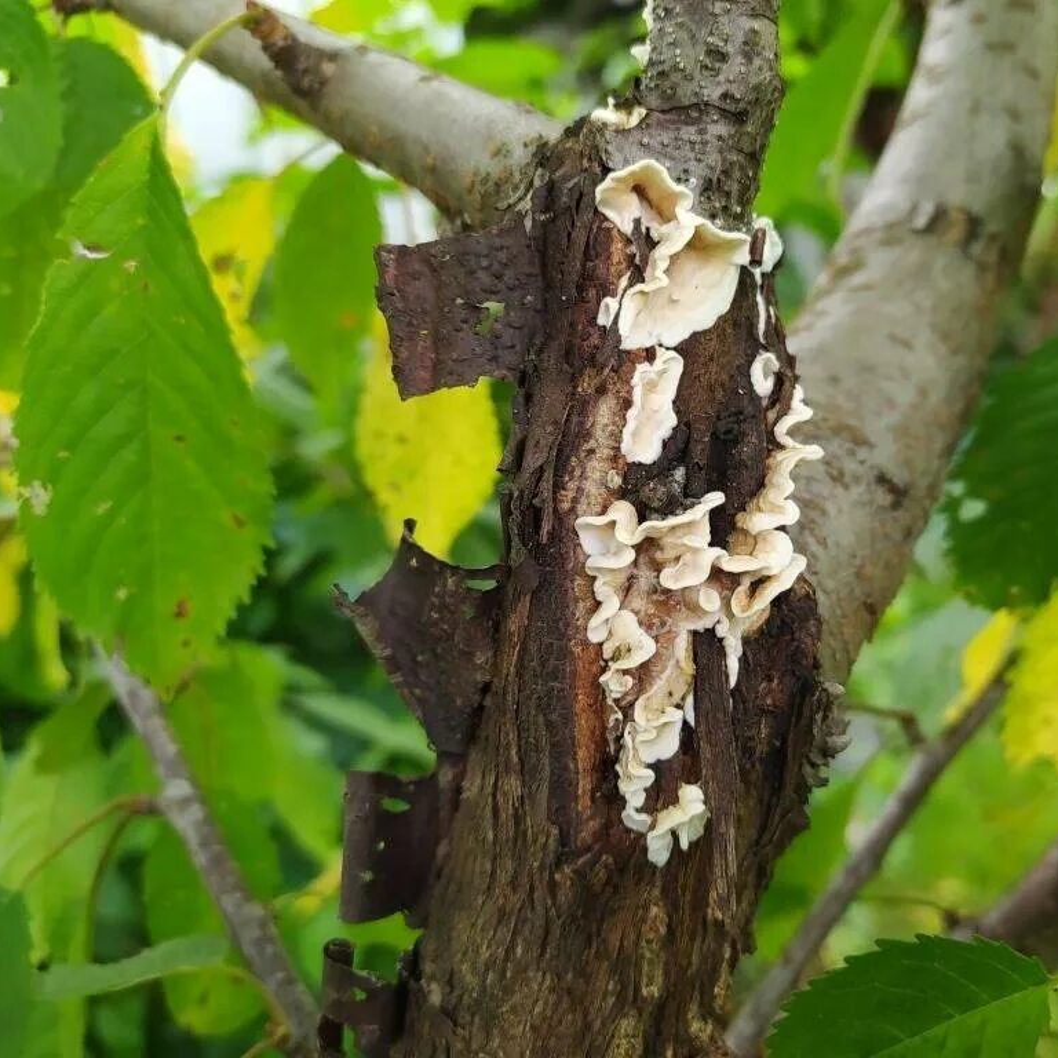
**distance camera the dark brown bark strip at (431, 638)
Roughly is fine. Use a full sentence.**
The distance from the camera to the dark brown bark strip at (431, 638) is 26 cm.

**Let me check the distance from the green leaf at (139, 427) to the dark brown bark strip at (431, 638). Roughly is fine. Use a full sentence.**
A straight line from the green leaf at (139, 427) to the dark brown bark strip at (431, 638) would be 7 cm long.

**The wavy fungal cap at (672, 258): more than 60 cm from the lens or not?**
no

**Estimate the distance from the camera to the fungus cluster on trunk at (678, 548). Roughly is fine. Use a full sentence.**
The fungus cluster on trunk at (678, 548) has a depth from the camera of 25 cm.

